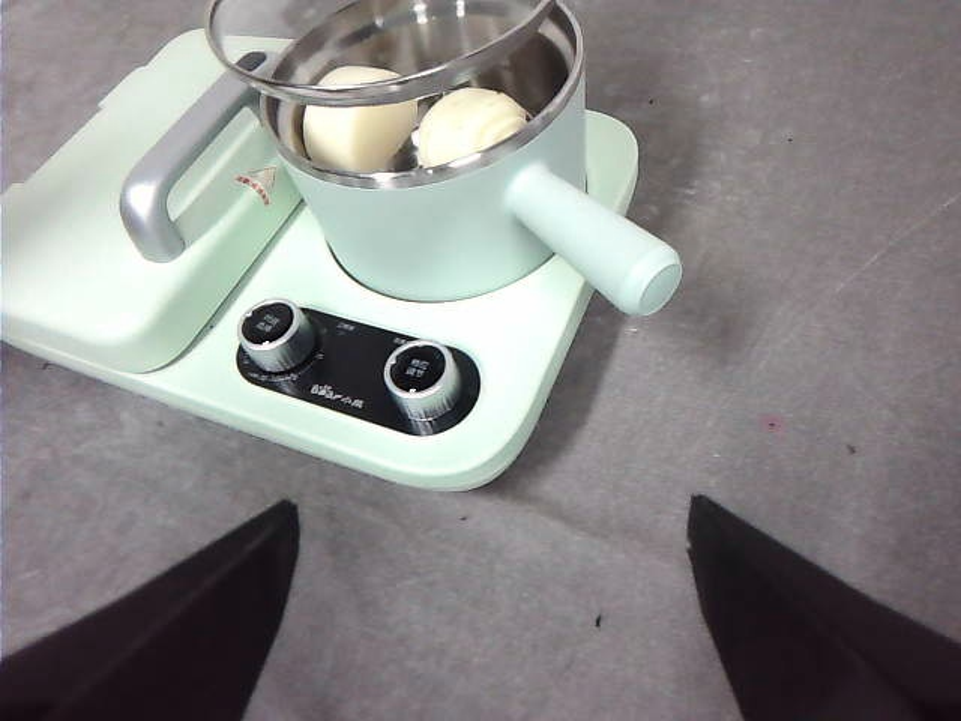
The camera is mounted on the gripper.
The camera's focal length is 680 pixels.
required lateral move for the smooth cream-white oblong bun at <472, 119> = left
approach-axis distance from the jaw tips to the smooth cream-white oblong bun at <472, 119> = 0.24 m
the smooth cream-white oblong bun at <472, 119> up/down offset (gripper frame) = 0.06 m up
